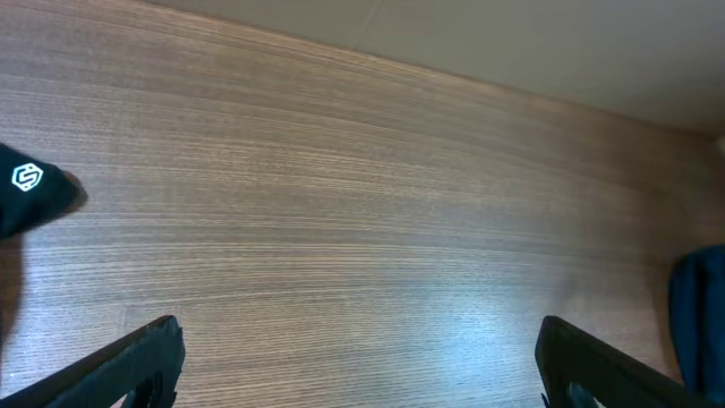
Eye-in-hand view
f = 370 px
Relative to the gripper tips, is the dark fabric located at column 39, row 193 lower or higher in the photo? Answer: higher
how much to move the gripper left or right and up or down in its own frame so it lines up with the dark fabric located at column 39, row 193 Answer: 227 millimeters to the left, 33 millimeters down
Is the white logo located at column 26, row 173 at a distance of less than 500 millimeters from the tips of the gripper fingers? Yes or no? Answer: yes
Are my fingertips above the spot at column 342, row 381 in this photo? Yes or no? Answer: yes
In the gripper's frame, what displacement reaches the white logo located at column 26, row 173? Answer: 235 millimeters to the left, 20 millimeters down, 166 millimeters forward
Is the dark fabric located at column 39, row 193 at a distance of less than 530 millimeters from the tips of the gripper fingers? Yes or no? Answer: yes
